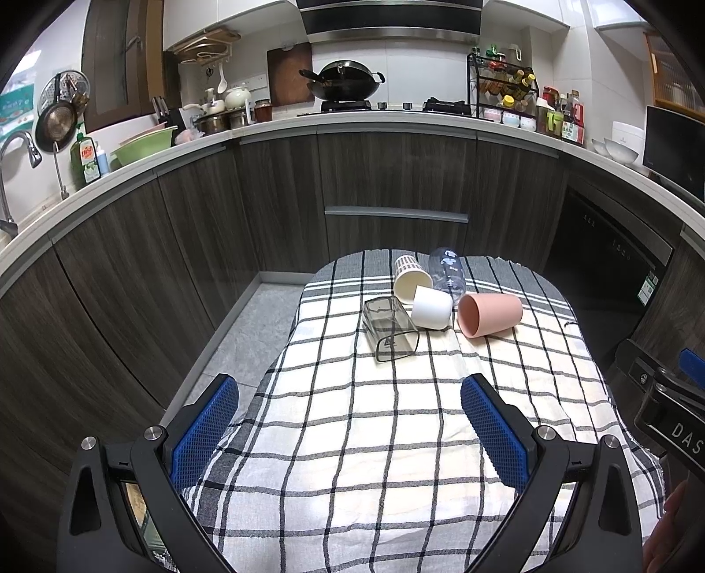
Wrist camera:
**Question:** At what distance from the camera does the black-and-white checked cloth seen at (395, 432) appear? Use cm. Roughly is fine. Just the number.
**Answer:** 31

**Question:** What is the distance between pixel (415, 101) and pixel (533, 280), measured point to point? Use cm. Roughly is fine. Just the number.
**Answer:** 120

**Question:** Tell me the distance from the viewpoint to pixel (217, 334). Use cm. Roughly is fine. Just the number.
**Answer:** 105

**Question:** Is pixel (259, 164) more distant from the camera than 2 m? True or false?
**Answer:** false

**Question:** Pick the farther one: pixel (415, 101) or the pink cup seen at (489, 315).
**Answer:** pixel (415, 101)

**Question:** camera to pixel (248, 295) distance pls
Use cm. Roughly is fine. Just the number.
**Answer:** 130

